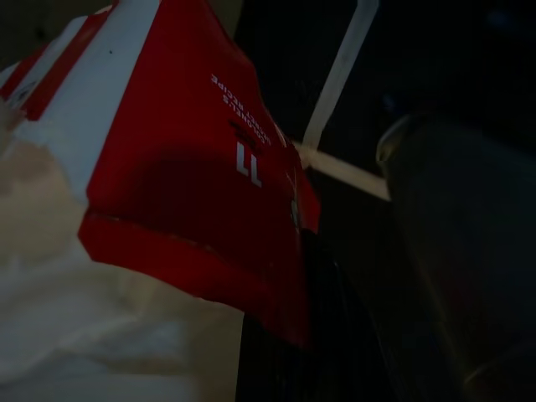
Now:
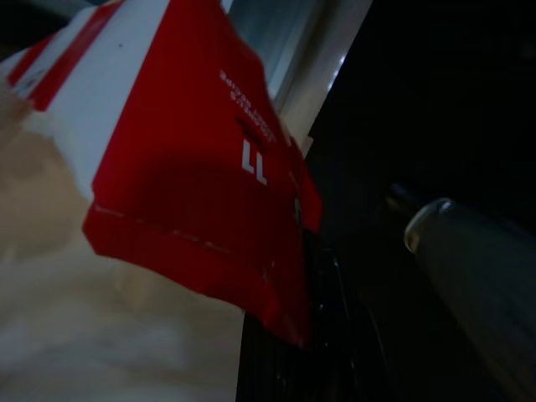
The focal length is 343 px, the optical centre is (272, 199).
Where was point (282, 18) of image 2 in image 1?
out of view
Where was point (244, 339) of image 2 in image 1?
on the gripper
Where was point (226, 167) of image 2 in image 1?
moved
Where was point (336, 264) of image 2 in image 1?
on the gripper
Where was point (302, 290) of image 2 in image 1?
on the gripper
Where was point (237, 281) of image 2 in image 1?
on the gripper
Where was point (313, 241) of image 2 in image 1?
on the gripper
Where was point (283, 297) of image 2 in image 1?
on the gripper
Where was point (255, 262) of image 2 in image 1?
on the gripper
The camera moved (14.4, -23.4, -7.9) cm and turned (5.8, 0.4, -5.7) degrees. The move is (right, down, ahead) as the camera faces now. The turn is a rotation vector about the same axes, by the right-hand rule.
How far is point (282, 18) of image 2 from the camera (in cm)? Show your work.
Match in image 1: out of view, so can't triangulate
Depth by eye ≈ 49.8 cm
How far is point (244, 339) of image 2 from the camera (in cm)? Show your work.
Match in image 1: it moves with the camera, so can't triangulate
Depth by eye ≈ 6.4 cm
